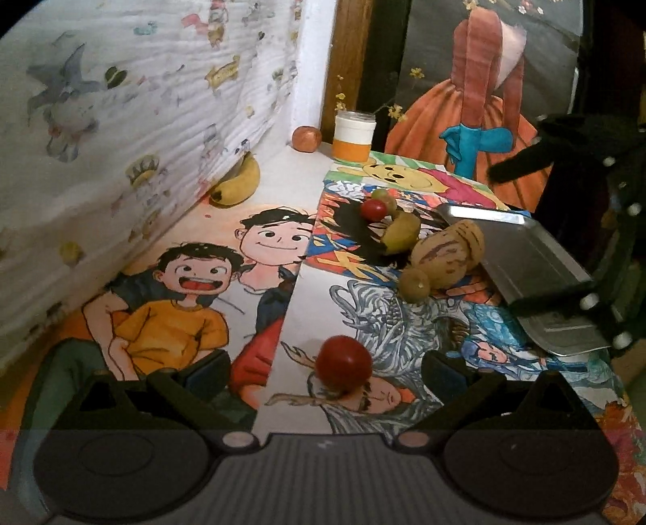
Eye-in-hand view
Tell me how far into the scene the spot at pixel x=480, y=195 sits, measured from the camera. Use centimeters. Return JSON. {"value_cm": 55.4}
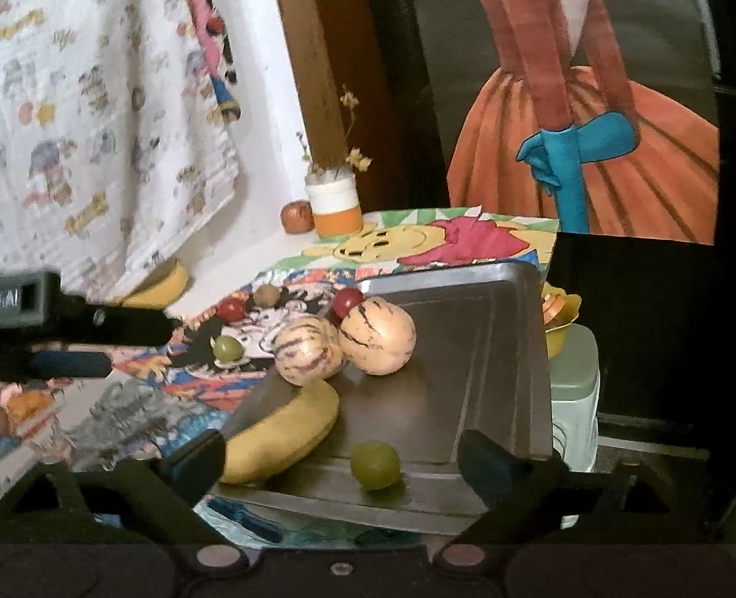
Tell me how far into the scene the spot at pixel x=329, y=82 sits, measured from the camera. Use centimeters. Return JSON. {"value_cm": 66.7}
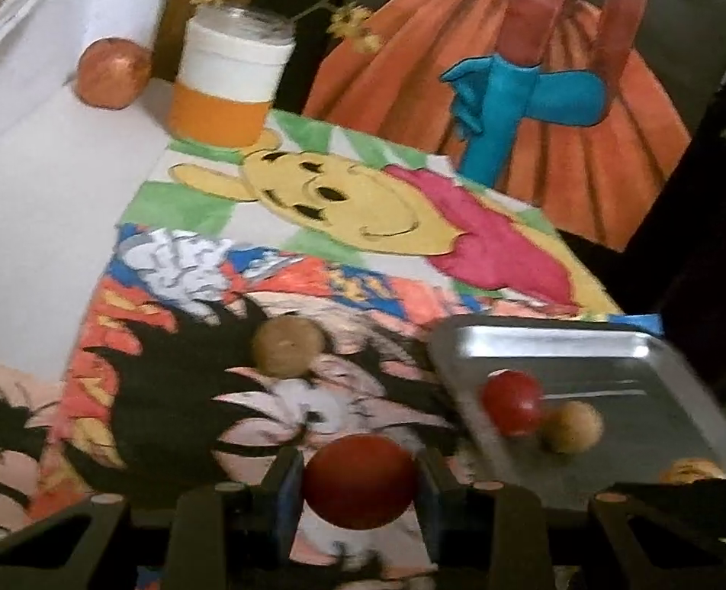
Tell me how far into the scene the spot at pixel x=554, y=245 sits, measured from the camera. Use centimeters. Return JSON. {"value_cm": 51.9}
